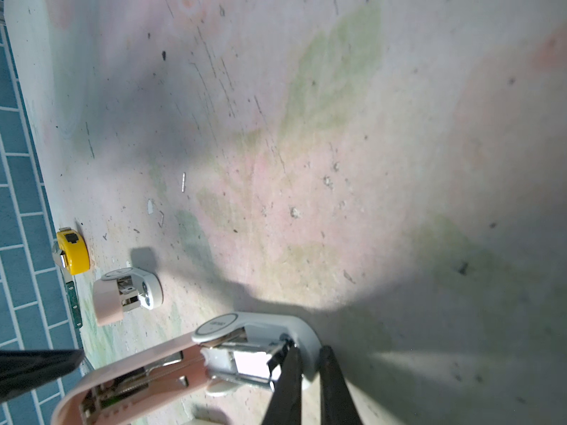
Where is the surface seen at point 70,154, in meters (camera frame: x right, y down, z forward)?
(-0.281, -0.072, 0.355)

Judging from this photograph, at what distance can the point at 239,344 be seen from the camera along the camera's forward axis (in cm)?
10.6

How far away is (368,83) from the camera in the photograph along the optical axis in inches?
2.77

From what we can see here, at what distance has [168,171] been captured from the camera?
0.17 meters

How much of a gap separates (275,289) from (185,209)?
3.22 inches

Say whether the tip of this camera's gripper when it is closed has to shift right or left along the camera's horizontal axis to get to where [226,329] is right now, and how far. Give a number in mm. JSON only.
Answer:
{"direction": "left", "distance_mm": 34}

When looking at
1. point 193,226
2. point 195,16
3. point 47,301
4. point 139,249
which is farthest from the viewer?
point 47,301

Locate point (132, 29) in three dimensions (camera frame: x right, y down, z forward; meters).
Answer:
(-0.097, -0.111, 0.172)

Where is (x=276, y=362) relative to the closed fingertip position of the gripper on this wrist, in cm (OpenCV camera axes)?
(-1.1, 0.1, 0.1)

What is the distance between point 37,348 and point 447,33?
88.3 centimetres

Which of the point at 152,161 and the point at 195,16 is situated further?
the point at 152,161

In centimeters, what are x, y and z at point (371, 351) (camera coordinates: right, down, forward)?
(3.2, 4.6, 8.1)

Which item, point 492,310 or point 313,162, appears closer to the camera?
point 492,310

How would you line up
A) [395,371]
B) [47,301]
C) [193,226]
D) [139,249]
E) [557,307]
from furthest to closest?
[47,301] > [139,249] > [193,226] > [395,371] > [557,307]

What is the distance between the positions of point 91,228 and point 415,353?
39.9 centimetres

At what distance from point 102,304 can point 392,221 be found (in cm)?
20.5

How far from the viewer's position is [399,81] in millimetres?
64

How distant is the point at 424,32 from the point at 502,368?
0.274ft

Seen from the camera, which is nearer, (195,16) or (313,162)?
(313,162)

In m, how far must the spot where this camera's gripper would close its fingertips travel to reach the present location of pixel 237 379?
0.03

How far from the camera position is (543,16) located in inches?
1.76

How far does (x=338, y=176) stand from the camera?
0.08 meters

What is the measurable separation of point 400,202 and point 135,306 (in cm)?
21.4

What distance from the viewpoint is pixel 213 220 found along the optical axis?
139 mm

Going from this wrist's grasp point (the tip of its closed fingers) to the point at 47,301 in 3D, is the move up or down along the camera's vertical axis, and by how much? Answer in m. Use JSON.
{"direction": "down", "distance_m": 0.143}

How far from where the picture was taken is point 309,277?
0.10 m

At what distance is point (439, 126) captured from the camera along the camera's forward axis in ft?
0.19
